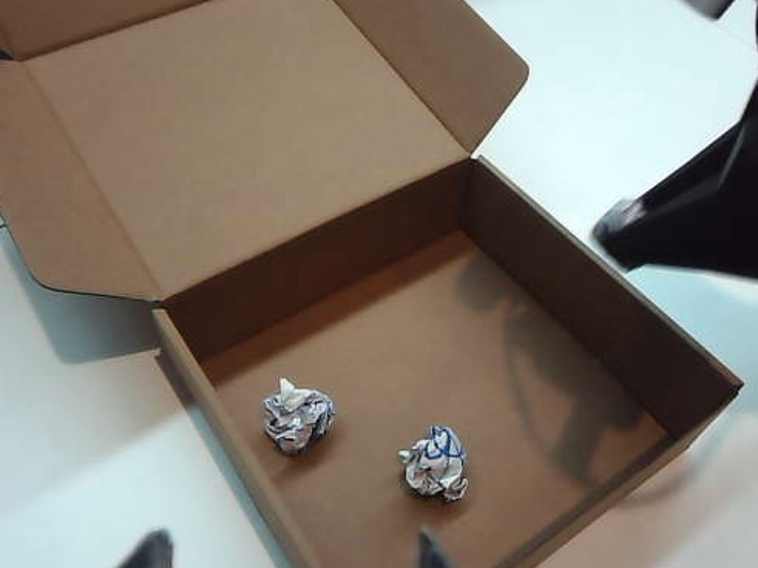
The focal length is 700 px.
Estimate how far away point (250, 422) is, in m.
0.362
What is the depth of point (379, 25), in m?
0.441
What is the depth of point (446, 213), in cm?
42.9
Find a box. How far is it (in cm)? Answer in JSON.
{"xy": [226, 131], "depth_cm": 39.3}
